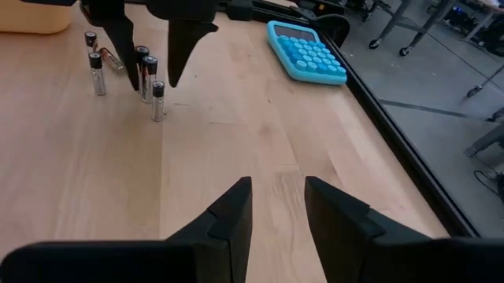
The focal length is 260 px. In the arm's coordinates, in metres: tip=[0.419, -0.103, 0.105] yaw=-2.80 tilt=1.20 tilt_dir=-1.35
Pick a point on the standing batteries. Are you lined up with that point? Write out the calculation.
Standing batteries: at (146, 72)
Going straight down, the gripper lands at: (223, 275)
Error right in the picture ~ -0.101 m
Error up in the picture ~ 0.158 m
Picture right, in the arm's axes = (cos(yaw), sin(yaw)) = (cos(-2.80), sin(-2.80)) = (-0.942, -0.335)
Picture up, in the arm's axes = (-sin(yaw), cos(yaw)) = (0.335, -0.942)
Move = error right * picture right + error up * picture up = -0.101 * (-0.942, -0.335) + 0.158 * (0.335, -0.942) = (0.148, -0.115) m
Goal = tip + move = (0.419, -0.103) + (0.148, -0.115) = (0.567, -0.218) m
Length of the move = sqrt(0.148**2 + (-0.115)**2) = 0.187 m
Lined up (within 0.02 m)? 0.187 >= 0.02, so no
